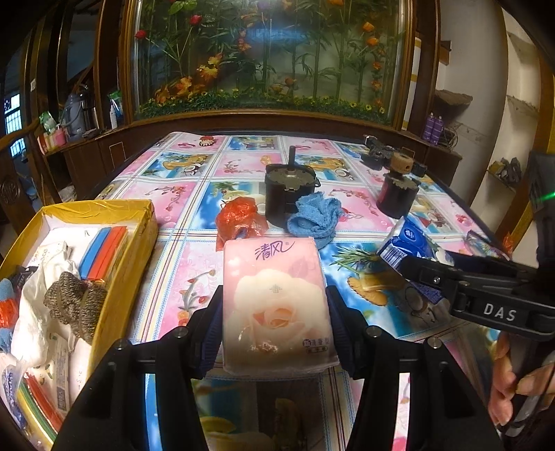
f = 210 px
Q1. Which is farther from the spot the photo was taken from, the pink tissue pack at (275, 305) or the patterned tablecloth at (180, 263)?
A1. patterned tablecloth

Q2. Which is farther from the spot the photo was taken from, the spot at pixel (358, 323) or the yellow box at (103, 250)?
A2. yellow box at (103, 250)

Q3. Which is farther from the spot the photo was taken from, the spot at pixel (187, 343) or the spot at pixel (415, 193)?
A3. spot at pixel (415, 193)

